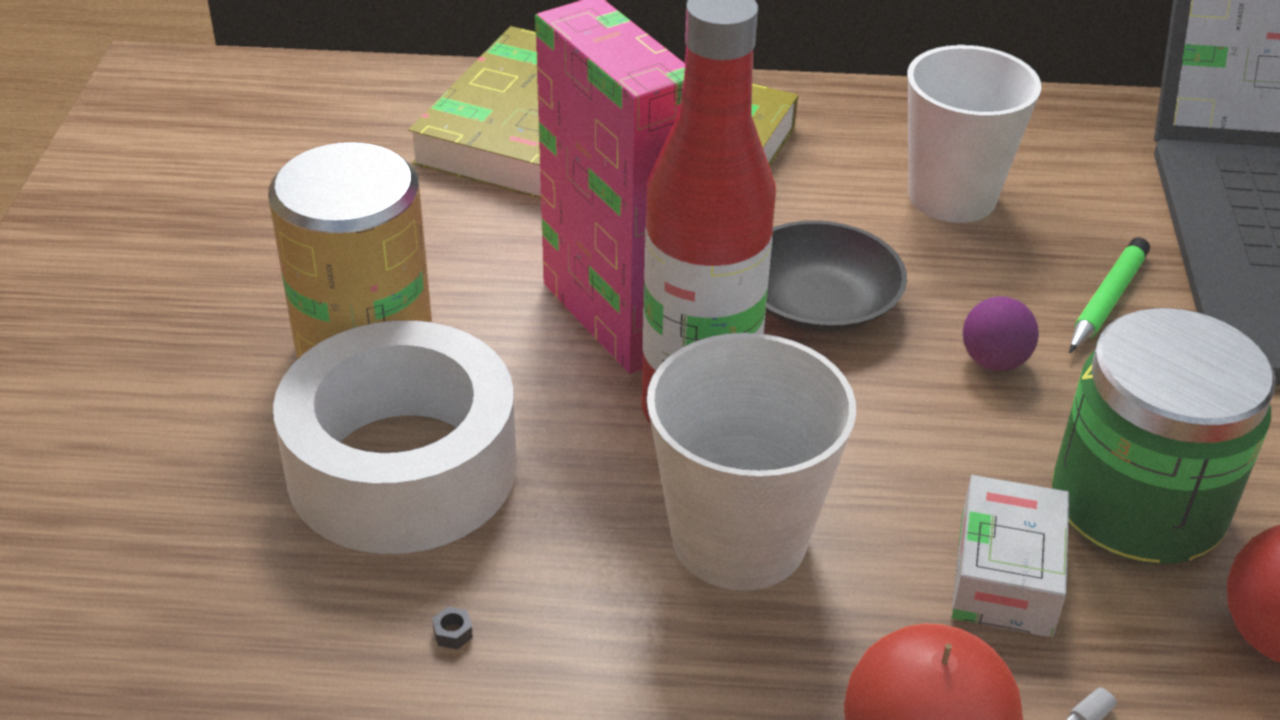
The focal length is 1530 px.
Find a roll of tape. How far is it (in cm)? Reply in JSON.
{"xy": [401, 484], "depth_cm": 69.2}
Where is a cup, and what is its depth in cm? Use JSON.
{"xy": [747, 428], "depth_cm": 73.3}
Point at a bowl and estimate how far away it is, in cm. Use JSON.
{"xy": [831, 276], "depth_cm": 87.9}
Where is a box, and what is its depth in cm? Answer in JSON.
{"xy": [600, 163], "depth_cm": 75.8}
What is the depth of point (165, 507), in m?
0.742
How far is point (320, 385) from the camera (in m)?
0.740
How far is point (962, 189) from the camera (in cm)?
90.7
